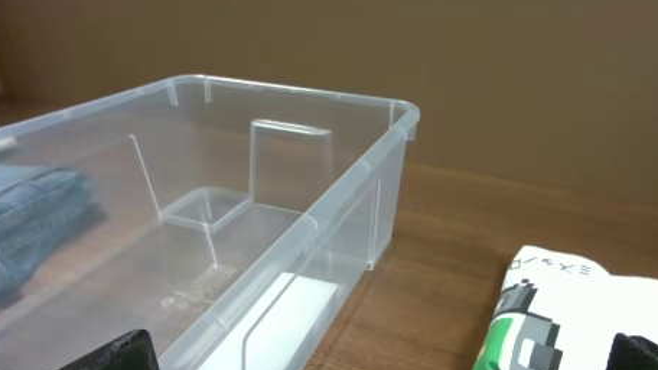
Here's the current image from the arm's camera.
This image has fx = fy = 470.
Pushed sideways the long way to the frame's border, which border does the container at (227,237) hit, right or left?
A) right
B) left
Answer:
A)
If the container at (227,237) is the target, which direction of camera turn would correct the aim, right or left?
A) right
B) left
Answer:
B)
